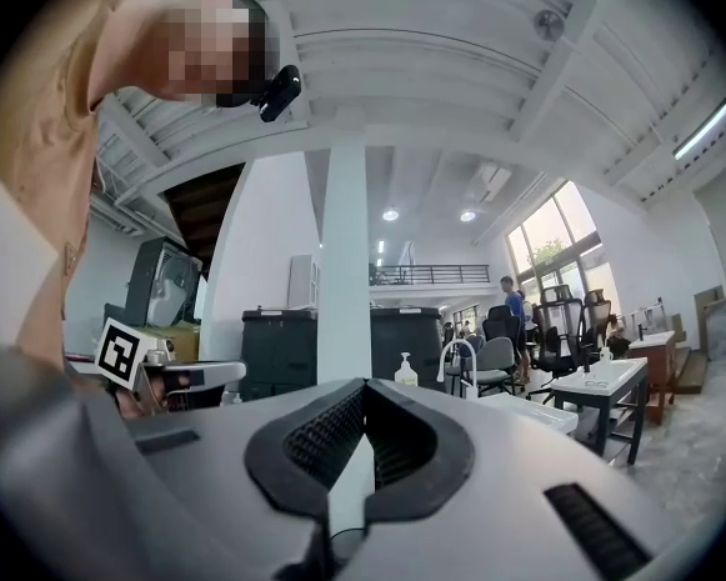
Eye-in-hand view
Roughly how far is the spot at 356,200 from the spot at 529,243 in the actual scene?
614 centimetres
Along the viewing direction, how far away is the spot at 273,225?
183 centimetres
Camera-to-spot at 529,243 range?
439 centimetres
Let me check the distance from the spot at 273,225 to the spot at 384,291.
481 centimetres
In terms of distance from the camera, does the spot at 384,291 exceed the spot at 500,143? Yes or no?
Yes
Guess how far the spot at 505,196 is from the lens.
435 centimetres
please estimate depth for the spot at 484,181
418 centimetres
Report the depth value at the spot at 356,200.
89 centimetres
